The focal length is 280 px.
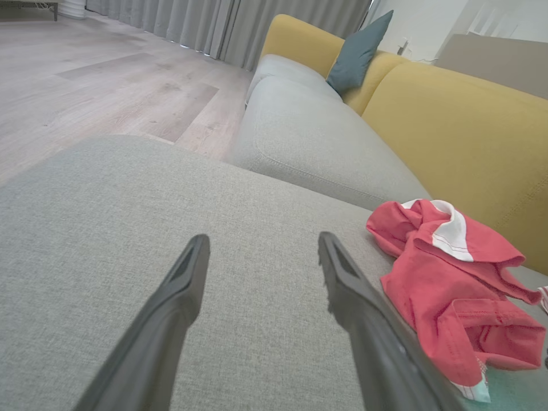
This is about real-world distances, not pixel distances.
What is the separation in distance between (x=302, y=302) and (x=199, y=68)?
2847 mm

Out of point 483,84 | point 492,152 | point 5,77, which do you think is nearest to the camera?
point 492,152

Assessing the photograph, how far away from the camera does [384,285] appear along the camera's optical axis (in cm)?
29.6

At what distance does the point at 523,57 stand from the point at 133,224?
59.94 inches

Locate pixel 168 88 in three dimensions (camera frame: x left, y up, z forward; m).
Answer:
(0.684, 0.761, 1.813)

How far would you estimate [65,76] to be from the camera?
1391 mm

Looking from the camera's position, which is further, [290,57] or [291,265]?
[290,57]

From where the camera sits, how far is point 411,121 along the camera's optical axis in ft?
3.664

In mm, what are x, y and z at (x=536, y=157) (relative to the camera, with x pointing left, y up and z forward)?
(-576, 106, 618)

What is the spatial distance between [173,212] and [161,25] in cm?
373.8

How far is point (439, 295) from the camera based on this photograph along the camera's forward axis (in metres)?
0.269

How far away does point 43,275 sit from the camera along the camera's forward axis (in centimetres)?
19.1

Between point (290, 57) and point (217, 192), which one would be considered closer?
point (217, 192)

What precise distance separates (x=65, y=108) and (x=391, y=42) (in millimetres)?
2360

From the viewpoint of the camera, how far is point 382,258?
0.354 metres

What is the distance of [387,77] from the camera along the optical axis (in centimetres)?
145.9

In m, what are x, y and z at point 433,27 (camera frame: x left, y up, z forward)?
(-0.994, 1.113, 1.778)

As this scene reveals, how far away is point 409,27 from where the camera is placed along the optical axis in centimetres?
210.9

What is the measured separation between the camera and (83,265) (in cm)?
20.8

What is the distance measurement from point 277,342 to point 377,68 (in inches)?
69.32

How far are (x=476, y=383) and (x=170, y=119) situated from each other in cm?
151.4

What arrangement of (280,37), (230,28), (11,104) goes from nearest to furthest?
(11,104) < (280,37) < (230,28)

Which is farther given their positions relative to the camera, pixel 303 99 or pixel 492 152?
pixel 303 99
